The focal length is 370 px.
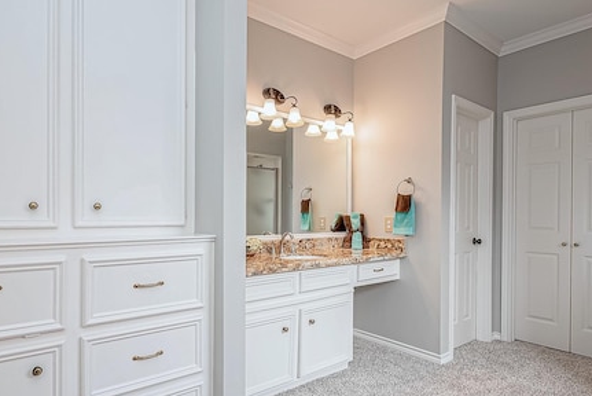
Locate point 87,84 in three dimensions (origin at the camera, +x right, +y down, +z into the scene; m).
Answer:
(-0.86, -0.46, 1.42)

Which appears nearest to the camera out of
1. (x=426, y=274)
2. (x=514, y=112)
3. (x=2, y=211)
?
(x=2, y=211)

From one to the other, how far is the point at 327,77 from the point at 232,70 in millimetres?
1843

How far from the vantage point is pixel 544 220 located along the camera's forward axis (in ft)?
11.4

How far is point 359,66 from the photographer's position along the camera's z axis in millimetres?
3569

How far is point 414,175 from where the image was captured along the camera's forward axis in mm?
3117

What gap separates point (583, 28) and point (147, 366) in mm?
3921

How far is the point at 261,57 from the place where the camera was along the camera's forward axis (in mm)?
2858

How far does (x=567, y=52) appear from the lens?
11.0 feet

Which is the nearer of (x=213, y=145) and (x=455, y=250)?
(x=213, y=145)

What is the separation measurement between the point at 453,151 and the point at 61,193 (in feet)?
9.12

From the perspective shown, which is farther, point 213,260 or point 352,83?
point 352,83

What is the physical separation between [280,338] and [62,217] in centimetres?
146

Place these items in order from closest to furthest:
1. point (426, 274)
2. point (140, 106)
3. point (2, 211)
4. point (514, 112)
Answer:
point (2, 211), point (140, 106), point (426, 274), point (514, 112)

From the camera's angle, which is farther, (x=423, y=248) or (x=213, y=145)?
(x=423, y=248)

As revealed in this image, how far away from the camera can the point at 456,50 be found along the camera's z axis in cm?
313

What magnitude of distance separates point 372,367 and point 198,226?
1.83 meters

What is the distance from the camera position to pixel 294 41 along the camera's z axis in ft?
10.2

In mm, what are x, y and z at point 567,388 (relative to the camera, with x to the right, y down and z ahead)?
(1747, 1254, 2606)

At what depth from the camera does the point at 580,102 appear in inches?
128

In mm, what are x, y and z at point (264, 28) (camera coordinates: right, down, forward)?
(-268, -1301, 2889)

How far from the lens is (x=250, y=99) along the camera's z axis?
2761 millimetres

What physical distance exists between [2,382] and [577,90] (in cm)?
414
